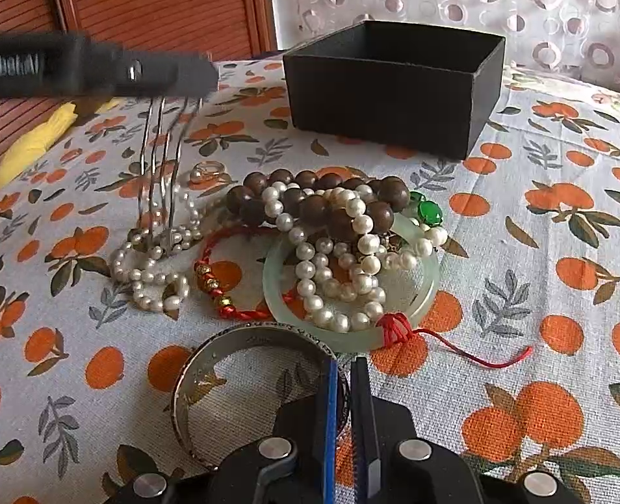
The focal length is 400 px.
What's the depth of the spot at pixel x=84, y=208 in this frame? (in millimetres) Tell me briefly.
About 246 mm.
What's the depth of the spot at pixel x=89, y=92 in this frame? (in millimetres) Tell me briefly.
About 105 mm.
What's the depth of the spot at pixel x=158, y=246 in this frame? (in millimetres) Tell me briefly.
About 199 mm.
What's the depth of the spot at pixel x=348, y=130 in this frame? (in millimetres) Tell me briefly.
About 256 mm.
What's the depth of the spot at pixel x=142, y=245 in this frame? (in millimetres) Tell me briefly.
About 205 mm.
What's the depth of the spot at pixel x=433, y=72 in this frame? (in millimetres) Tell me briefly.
About 196 mm.
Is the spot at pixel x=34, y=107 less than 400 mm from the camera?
Nope
